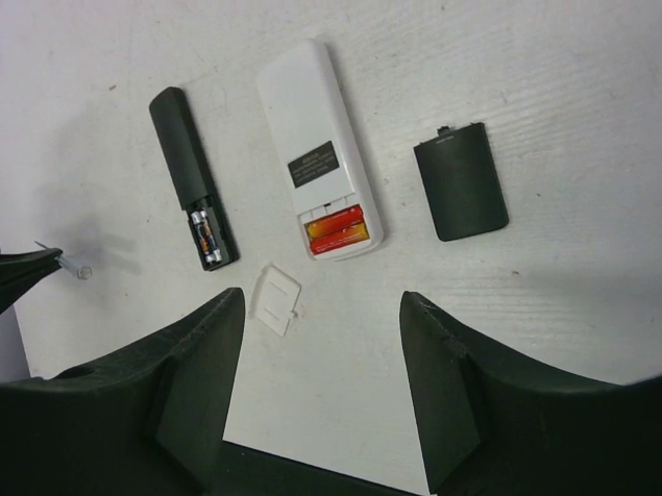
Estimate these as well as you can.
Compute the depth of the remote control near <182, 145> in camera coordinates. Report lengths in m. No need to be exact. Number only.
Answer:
0.32
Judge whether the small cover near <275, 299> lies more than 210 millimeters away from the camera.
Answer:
Yep.
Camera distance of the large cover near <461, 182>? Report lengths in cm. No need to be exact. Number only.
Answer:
21
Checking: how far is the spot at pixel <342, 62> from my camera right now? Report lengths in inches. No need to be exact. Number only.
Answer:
10
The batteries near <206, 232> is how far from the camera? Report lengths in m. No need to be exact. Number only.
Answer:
0.33
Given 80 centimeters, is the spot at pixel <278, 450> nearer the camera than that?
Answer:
Yep.
